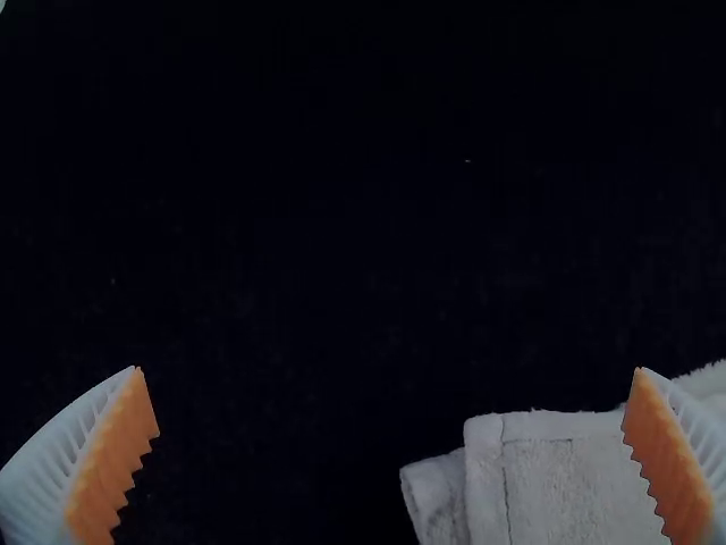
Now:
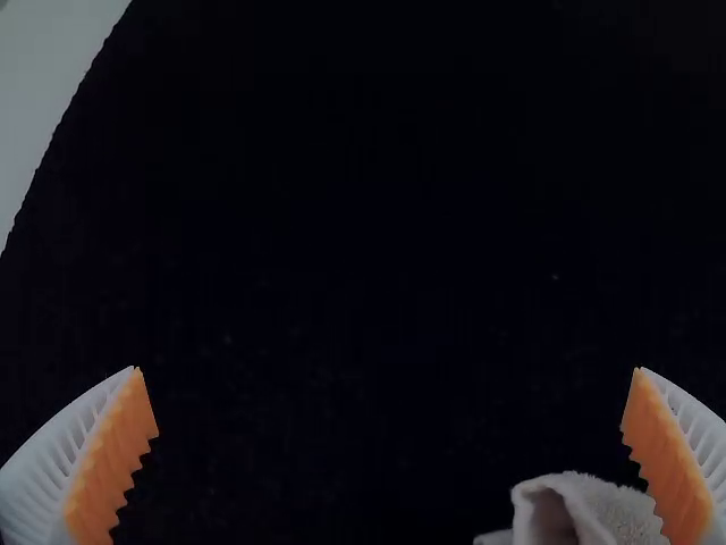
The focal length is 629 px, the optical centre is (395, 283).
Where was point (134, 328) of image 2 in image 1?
[27, 294]
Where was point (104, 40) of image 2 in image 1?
out of view
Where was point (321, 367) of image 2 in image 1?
[211, 299]
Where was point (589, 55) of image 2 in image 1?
out of view
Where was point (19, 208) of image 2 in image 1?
out of view
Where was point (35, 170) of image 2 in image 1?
out of view
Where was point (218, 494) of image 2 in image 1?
hidden
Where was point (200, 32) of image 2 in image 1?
out of view
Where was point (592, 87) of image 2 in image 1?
out of view
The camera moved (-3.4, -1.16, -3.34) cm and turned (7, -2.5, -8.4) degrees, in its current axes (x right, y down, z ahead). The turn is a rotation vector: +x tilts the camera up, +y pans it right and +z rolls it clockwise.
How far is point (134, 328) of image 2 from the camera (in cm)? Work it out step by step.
Match in image 1: (27, 294)
Lens distortion: too large to triangulate
Depth ≈ 28.6 cm
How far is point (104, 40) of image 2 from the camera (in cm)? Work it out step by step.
Match in image 1: out of view, so can't triangulate
Depth ≈ 43.3 cm
